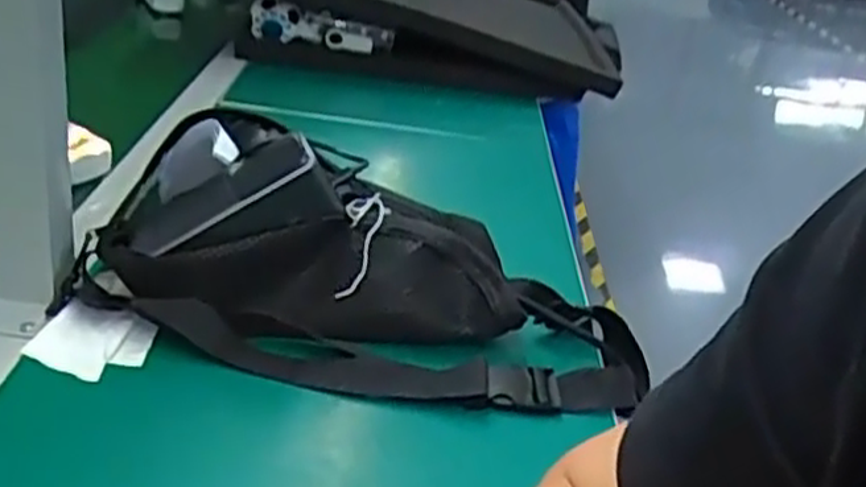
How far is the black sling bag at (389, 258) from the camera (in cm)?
56.6
